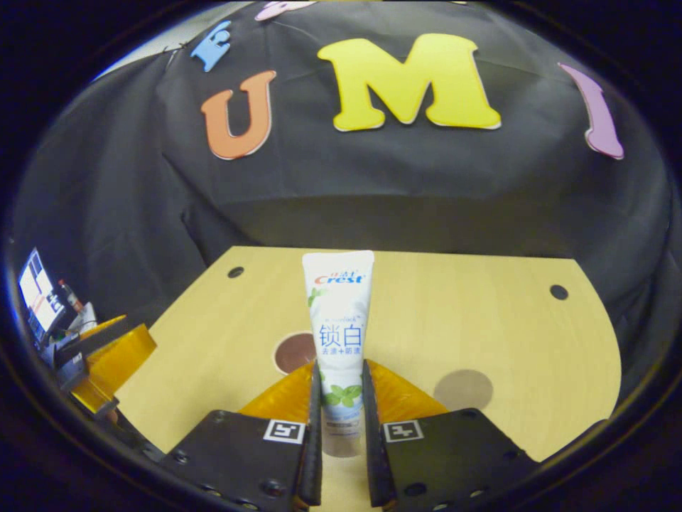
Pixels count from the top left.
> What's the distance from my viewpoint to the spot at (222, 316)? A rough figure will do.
17in
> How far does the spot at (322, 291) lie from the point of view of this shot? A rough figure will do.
5in
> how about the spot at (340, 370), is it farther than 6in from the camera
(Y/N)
N
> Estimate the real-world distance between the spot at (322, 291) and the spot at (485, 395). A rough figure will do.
12in
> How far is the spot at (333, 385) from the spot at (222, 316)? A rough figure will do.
16in
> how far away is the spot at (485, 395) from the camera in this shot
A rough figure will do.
8in
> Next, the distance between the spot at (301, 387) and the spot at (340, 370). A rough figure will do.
1in
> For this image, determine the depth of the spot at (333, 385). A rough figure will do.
5in
